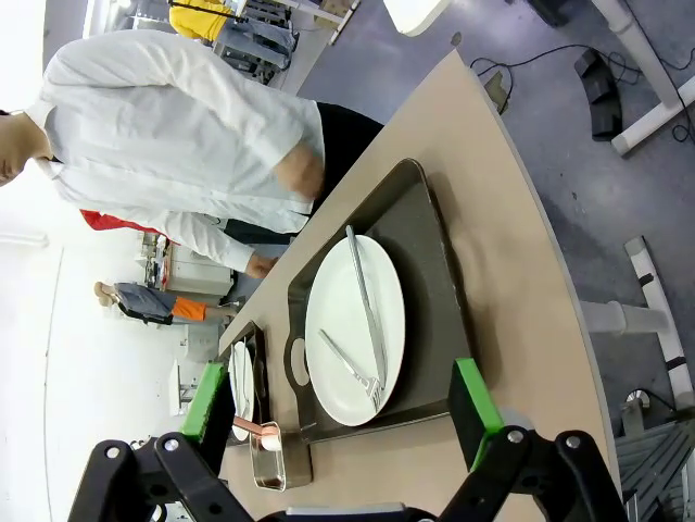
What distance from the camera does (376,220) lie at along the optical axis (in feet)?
1.747

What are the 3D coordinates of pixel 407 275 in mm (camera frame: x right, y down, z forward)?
(70, 9, 464)

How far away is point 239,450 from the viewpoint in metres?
0.998

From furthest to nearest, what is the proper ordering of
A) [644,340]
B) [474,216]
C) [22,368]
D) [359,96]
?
[22,368], [359,96], [644,340], [474,216]

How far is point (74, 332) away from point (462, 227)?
5.876 m

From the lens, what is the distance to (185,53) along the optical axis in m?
0.598

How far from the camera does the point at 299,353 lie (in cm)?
71.6

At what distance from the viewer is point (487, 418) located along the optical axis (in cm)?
10.4

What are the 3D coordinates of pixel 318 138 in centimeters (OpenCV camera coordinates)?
(-6.3, -27.0, 79.4)

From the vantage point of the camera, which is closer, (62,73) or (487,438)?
(487,438)

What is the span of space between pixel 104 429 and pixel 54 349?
1312 millimetres

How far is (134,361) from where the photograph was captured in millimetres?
4960

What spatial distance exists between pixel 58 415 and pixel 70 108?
5.421m

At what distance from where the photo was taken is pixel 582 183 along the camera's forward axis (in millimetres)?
1063

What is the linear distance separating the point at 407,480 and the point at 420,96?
48.4cm

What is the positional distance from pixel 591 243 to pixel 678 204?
1.009ft

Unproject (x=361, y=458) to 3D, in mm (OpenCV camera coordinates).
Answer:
(17, 263, 505)

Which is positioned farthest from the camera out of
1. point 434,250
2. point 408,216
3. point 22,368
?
point 22,368

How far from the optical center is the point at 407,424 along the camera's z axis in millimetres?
400

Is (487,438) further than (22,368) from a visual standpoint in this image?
No

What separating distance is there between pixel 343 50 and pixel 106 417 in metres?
5.295

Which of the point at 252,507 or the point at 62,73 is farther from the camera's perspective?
the point at 252,507

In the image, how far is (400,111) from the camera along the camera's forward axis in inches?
20.66
